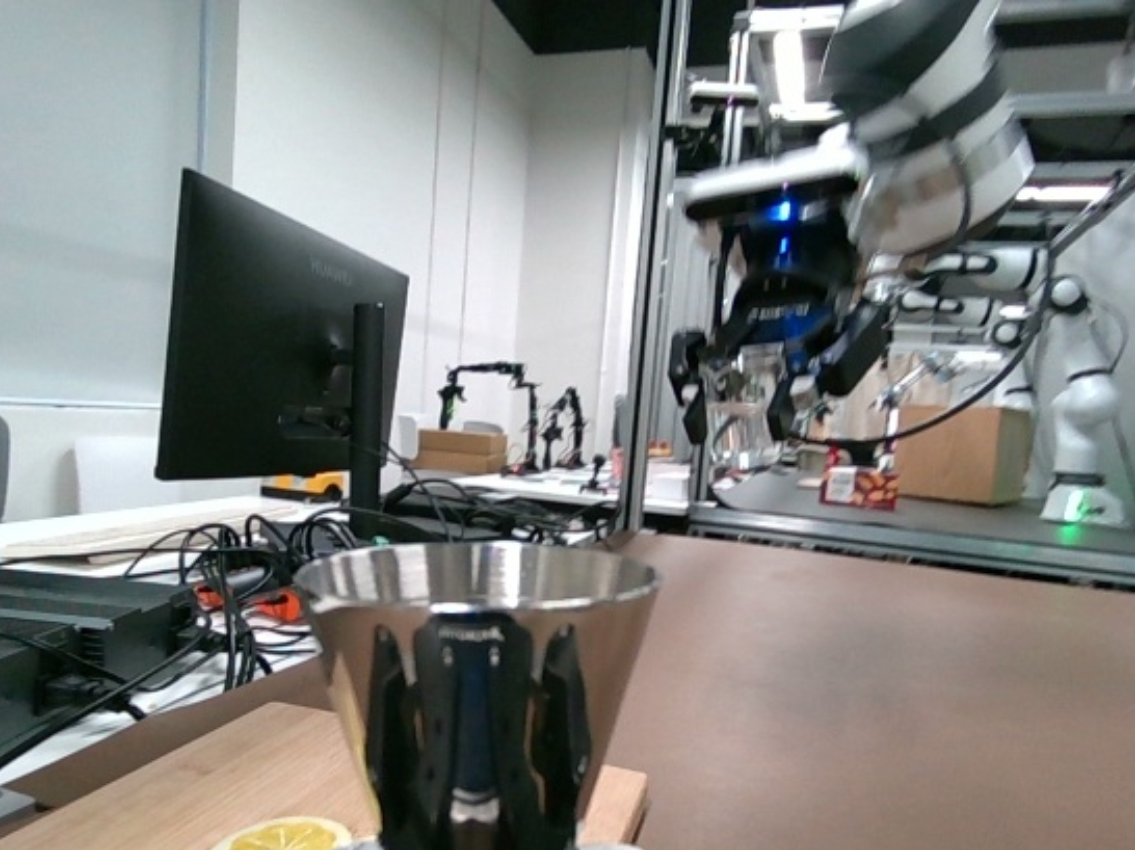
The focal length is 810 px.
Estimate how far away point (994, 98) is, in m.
0.47
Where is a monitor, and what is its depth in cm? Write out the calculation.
Pixel: (279, 358)
Edges: (273, 474), (295, 221)
Size in the image = √((295 − 273)² + (474 − 221)²) = 254 px
Real size ≈ 31.3 cm
Depth = focal length × real size ÷ size in the image = 810 × 31.3 ÷ 254 = 99.8 cm
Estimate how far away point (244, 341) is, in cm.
91.2
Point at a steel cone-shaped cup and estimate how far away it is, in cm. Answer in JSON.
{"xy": [479, 659], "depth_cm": 9.2}
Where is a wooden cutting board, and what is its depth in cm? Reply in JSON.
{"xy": [279, 763], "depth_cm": 41.6}
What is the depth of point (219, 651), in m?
0.61
